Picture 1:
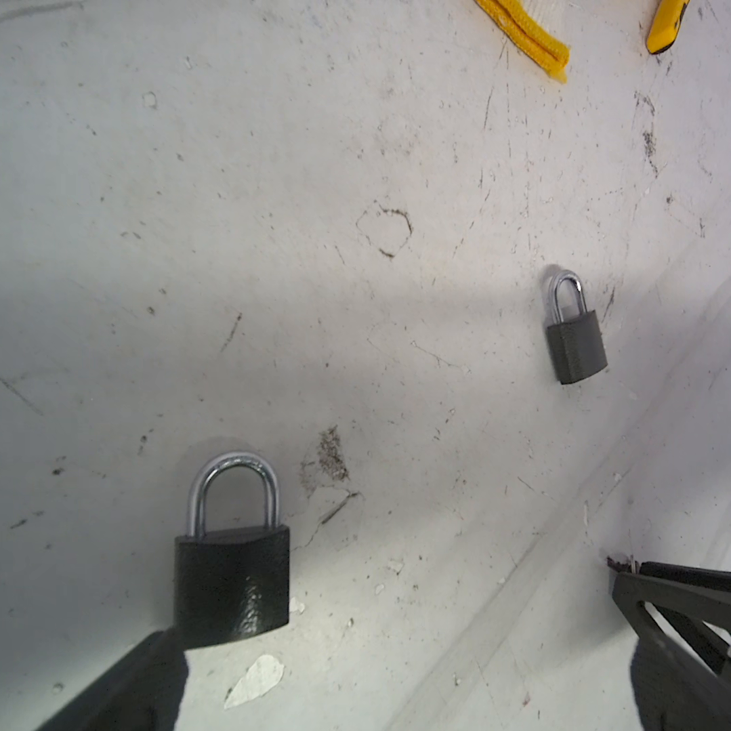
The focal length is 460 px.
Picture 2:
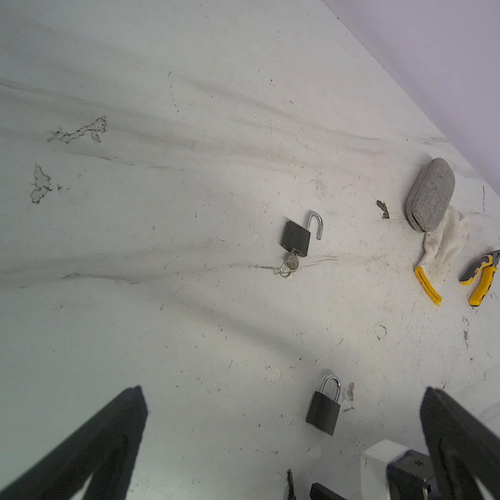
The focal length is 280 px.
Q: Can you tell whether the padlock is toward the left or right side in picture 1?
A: Left
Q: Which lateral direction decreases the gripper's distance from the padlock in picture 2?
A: Right
